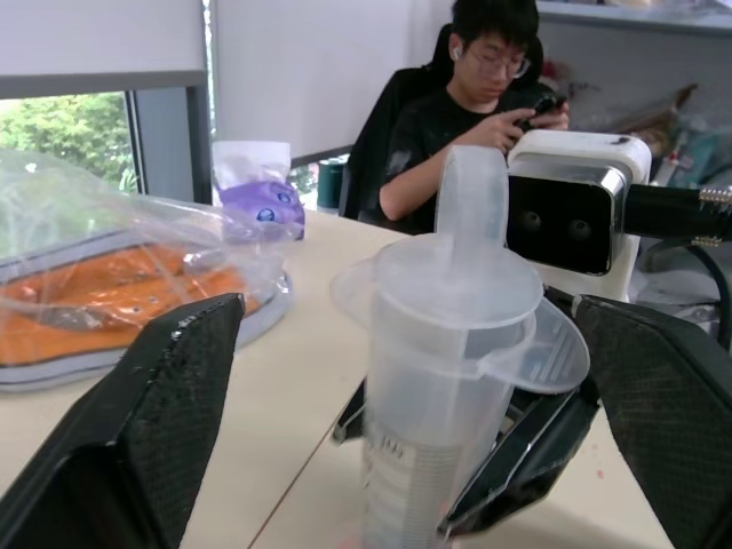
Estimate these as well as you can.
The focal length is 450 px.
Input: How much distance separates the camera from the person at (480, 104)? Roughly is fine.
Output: 41 inches
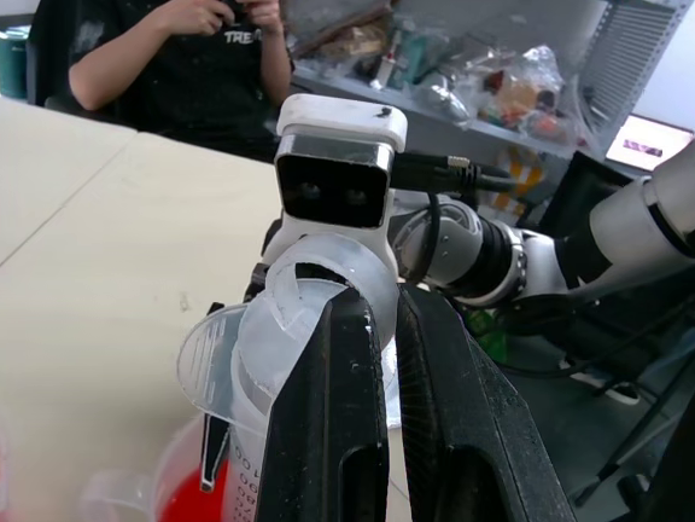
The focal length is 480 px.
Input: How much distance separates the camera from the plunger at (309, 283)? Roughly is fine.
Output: 5 inches
